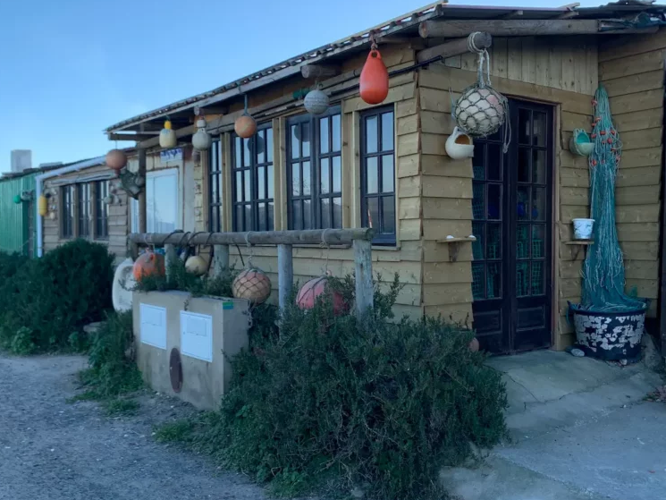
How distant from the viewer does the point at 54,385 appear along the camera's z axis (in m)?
7.41

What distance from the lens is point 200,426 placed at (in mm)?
5571

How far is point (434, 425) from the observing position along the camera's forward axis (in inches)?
167

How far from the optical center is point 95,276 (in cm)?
966

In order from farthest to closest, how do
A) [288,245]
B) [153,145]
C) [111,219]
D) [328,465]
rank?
[111,219], [153,145], [288,245], [328,465]

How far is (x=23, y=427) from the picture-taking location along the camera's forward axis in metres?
5.84

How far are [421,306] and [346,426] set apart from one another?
5.31 feet

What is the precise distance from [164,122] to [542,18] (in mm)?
5057

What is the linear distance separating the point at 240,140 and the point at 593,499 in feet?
19.0

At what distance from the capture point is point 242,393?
518 centimetres

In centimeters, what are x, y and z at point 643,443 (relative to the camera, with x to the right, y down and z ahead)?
(213, 133, 483)

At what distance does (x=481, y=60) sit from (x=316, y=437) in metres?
3.27

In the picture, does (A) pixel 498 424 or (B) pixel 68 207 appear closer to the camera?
(A) pixel 498 424

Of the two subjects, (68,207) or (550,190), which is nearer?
(550,190)

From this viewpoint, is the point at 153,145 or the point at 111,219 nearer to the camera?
the point at 153,145

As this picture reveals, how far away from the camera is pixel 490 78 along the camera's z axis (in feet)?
19.7

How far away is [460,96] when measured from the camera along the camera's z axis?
18.6ft

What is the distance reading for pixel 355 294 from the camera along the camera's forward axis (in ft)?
16.4

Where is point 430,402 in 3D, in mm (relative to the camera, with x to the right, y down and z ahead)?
(607, 953, 4304)

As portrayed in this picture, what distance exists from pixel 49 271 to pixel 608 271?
7352 mm

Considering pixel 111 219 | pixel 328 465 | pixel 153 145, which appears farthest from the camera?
pixel 111 219

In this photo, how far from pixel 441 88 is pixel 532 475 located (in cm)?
320

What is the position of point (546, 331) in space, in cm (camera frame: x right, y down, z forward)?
(204, 78, 668)
